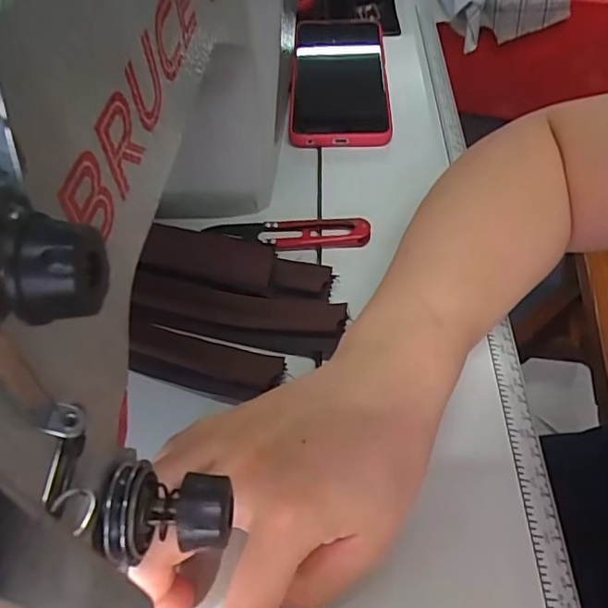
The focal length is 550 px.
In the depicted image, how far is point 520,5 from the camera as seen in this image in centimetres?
135.2

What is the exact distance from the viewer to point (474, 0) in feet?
4.531

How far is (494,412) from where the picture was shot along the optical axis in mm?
282

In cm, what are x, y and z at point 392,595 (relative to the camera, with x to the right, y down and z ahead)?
(3.7, 12.3, 23.3)

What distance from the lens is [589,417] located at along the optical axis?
3.429ft

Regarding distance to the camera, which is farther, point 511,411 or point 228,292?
point 228,292

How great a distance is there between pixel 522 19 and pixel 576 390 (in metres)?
0.923

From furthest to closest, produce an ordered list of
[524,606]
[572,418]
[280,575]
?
[572,418]
[524,606]
[280,575]

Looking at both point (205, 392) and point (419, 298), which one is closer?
point (419, 298)

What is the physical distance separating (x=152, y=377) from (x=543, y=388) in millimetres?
950

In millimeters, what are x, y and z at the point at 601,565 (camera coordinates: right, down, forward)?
(204, 178, 377)

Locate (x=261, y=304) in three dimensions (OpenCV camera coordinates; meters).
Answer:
(-0.024, 0.000, 0.318)

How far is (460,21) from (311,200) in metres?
1.227

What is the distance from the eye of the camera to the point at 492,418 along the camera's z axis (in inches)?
11.02

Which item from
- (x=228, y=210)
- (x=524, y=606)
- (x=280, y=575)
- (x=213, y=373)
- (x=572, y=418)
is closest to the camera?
(x=280, y=575)

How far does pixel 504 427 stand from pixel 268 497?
0.470 feet

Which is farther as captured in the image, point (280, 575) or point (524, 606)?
point (524, 606)

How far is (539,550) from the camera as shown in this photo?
0.249 metres

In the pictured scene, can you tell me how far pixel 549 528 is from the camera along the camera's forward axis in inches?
10.09

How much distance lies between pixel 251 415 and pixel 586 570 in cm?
30.2

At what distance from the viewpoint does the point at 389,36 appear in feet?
1.621

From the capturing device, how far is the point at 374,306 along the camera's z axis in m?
0.257

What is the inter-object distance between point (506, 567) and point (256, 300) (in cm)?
18.3
